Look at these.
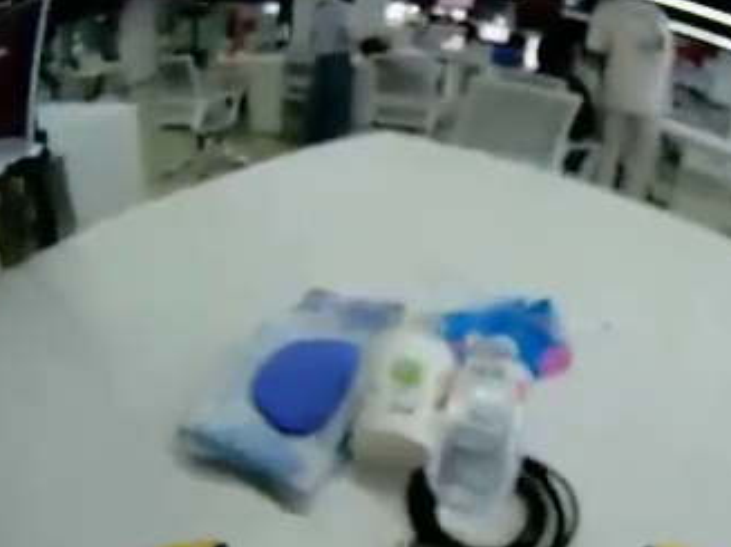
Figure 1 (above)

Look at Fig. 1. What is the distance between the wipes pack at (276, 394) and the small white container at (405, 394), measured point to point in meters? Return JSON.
{"result_m": 0.114}

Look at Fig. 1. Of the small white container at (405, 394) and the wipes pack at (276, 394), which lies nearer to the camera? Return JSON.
{"result": "small white container"}

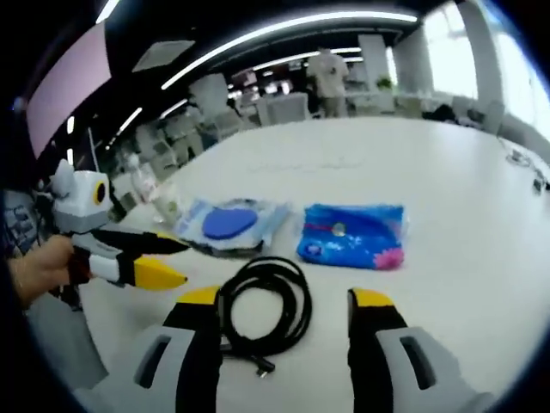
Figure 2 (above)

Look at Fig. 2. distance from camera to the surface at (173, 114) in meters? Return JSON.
{"result_m": 4.115}

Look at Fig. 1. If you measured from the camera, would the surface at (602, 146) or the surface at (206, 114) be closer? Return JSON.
{"result": "surface at (602, 146)"}

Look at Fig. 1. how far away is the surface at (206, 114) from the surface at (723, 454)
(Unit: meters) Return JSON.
{"result_m": 3.466}

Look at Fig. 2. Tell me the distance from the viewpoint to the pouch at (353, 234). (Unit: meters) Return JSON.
{"result_m": 0.215}

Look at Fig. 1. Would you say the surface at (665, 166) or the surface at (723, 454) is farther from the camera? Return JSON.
{"result": "surface at (665, 166)"}

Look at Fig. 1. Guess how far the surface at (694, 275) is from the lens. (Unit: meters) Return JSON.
{"result_m": 0.605}

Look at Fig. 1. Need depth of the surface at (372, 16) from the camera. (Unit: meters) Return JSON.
{"result_m": 5.338}

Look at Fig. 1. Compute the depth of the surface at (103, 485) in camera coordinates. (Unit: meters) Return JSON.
{"result_m": 0.281}

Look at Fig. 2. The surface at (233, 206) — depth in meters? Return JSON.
{"result_m": 0.340}

